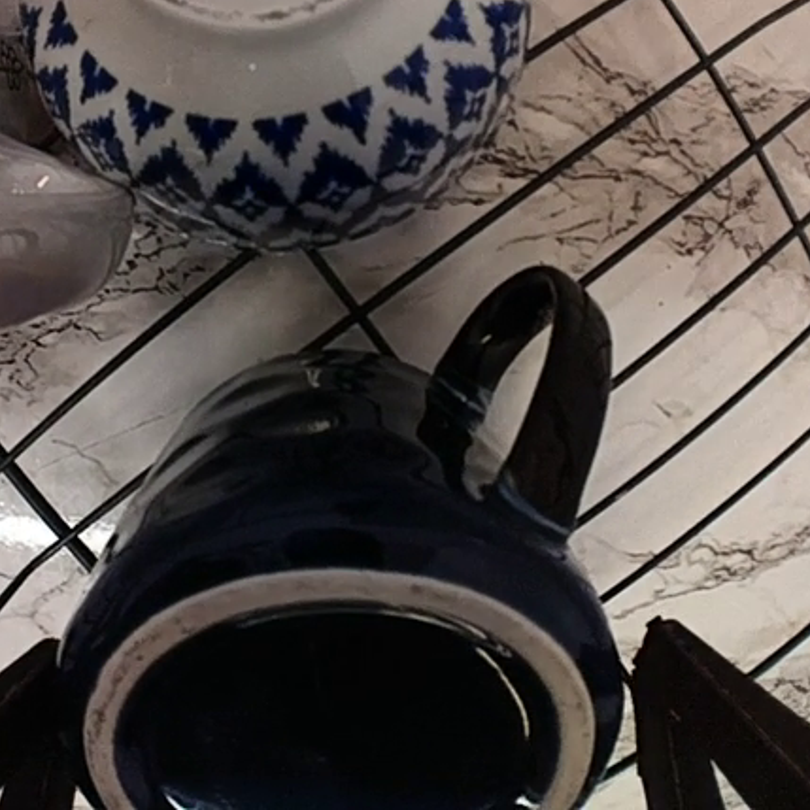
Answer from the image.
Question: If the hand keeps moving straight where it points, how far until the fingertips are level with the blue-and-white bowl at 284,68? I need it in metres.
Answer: 0.042 metres.

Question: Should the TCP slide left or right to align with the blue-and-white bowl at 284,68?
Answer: Left.

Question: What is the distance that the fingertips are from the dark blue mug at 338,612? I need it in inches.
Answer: 1.5 inches.

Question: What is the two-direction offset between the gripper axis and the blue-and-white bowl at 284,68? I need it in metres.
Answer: 0.010 metres to the left / 0.086 metres up.

